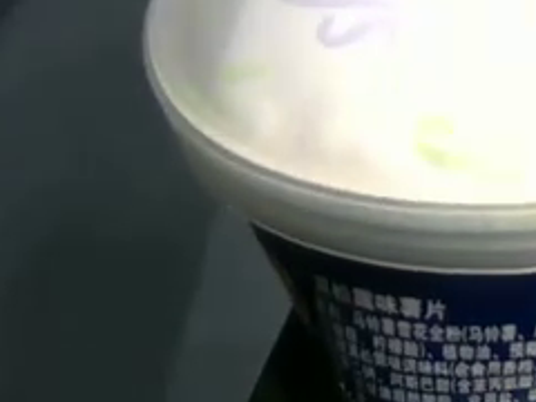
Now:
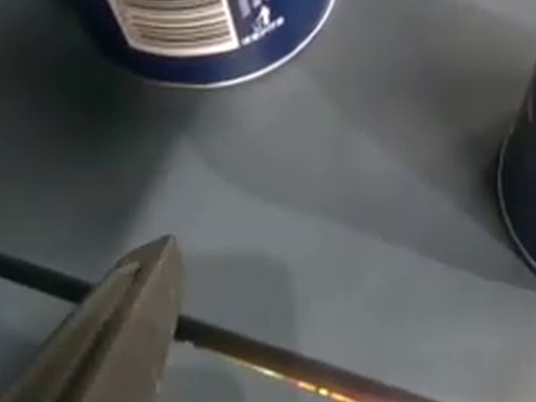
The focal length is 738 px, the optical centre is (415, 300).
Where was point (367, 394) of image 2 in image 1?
out of view
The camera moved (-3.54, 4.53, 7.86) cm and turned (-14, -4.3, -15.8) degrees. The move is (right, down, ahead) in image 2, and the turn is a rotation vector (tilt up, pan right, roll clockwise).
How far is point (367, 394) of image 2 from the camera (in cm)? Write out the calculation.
Same point in image 1: out of view, so can't triangulate
Estimated depth ~ 16.1 cm
